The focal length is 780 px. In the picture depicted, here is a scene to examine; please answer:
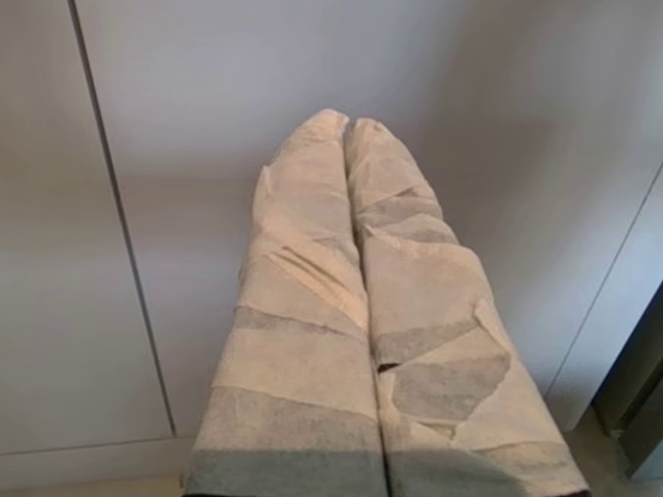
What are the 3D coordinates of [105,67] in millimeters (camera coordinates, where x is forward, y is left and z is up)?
(501, 152, 119)

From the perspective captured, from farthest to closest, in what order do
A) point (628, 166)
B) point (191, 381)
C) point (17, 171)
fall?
point (191, 381) > point (628, 166) > point (17, 171)

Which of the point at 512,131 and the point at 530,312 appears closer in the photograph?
the point at 512,131

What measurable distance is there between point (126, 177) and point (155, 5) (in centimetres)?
15.8

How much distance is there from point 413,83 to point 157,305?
326 millimetres

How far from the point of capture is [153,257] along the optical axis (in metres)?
0.673

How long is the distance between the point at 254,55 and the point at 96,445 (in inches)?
24.36

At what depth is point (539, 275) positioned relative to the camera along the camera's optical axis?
809 mm

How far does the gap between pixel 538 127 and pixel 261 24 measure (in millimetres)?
252

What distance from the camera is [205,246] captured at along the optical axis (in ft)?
2.212

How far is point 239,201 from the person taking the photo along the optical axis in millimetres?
635

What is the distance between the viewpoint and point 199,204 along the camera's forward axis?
629 millimetres

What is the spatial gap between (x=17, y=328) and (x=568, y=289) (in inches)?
21.67

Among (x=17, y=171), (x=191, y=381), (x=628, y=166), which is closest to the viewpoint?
(x=17, y=171)

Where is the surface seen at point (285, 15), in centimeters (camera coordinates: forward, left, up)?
(49.6, 3.3, 15.1)

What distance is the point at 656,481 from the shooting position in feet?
3.628

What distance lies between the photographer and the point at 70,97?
0.515m

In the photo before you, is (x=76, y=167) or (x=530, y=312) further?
(x=530, y=312)

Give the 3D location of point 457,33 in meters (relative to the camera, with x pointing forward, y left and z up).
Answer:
(0.538, -0.083, 0.148)

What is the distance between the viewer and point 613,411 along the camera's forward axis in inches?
41.58

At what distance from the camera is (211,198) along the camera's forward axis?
0.626 meters

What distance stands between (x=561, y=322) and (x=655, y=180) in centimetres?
22.8

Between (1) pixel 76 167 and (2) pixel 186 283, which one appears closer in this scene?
(1) pixel 76 167
